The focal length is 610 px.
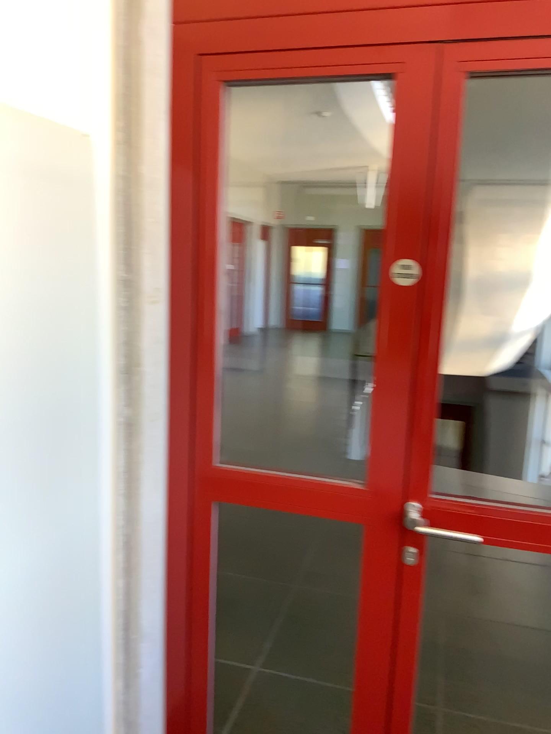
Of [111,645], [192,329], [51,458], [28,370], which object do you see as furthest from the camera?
[111,645]

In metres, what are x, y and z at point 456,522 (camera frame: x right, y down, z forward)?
(0.43, 0.39, 1.45)

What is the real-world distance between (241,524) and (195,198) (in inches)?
105

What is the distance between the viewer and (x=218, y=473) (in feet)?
5.16

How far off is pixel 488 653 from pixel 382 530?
1561 mm

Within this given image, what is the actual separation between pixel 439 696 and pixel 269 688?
65 cm

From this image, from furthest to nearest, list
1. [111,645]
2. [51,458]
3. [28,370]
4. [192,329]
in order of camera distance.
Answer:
[111,645]
[192,329]
[51,458]
[28,370]

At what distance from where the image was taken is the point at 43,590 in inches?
56.1

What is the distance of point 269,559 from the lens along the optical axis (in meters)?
3.36

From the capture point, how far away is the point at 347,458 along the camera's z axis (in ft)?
15.7

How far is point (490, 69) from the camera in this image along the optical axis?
127 cm

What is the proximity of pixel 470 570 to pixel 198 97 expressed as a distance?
286cm

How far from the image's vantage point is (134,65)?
1.43m

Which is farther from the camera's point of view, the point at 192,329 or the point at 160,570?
the point at 160,570

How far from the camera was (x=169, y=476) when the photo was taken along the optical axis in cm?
162

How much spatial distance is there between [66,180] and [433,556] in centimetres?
288

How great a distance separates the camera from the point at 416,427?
1422 mm

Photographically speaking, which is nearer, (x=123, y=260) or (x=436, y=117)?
(x=436, y=117)

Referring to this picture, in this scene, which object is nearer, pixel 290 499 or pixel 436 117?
pixel 436 117

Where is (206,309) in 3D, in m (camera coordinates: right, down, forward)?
(-0.17, -0.13, 1.55)

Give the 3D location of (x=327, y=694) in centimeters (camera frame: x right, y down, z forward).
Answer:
(20, 128, 233)

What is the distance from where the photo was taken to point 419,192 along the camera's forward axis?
1342mm

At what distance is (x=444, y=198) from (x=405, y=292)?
0.22 m
